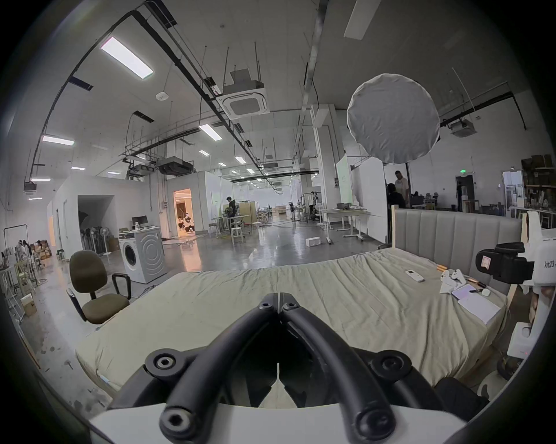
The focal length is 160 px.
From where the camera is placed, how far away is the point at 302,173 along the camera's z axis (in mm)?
7677

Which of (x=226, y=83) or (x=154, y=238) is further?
(x=226, y=83)

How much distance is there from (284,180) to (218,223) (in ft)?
12.339

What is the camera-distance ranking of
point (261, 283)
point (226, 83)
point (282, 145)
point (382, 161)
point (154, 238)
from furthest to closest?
point (282, 145)
point (226, 83)
point (154, 238)
point (382, 161)
point (261, 283)

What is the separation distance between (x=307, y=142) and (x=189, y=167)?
222.22 inches

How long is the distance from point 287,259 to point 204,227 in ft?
17.637

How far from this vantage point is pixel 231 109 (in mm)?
3017

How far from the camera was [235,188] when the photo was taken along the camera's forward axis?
26.159ft

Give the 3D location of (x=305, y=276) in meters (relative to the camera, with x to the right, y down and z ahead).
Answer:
(0.176, 0.350, 1.024)

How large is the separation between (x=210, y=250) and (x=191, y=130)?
3.811 metres

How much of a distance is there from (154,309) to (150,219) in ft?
24.968

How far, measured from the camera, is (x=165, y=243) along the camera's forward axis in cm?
553.5

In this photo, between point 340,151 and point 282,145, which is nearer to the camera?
point 340,151

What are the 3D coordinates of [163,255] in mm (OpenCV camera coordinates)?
(-2003, 579, 2404)

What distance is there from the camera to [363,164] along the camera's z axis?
132.52 inches

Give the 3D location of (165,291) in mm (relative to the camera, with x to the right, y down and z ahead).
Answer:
(-769, 469, 888)

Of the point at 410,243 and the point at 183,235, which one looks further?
the point at 183,235

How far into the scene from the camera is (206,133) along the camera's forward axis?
4070mm

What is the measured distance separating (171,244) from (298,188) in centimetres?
607.9

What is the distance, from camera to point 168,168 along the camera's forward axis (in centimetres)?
587.0

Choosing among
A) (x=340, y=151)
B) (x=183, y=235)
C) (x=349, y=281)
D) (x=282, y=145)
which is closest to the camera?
(x=349, y=281)

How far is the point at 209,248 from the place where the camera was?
14.704 ft

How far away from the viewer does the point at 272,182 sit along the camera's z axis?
7916 mm
